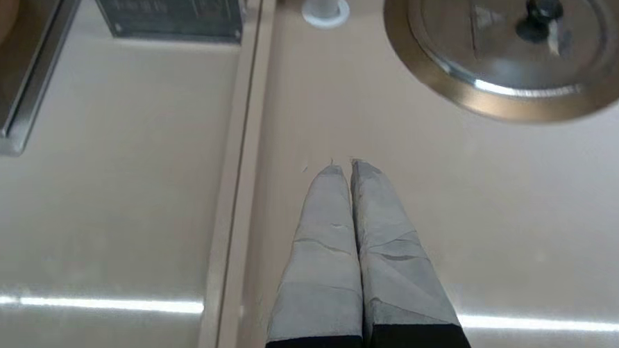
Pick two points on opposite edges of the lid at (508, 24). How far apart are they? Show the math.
Actual size ≈ 24.2 cm
Opposite edges: (409, 24), (615, 24)
Size in the image = 615 − 409 = 206 px
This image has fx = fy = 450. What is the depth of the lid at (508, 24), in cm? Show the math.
Depth = focal length × actual size / size in the image = 450 × 24.2 / 206 = 52.9 cm
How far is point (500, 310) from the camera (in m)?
0.39
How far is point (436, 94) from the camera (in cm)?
49.6
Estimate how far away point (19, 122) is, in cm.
47.7
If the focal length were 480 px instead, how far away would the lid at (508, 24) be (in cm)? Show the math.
Depth = focal length × actual size / size in the image = 480 × 24.2 / 206 = 56.4 cm
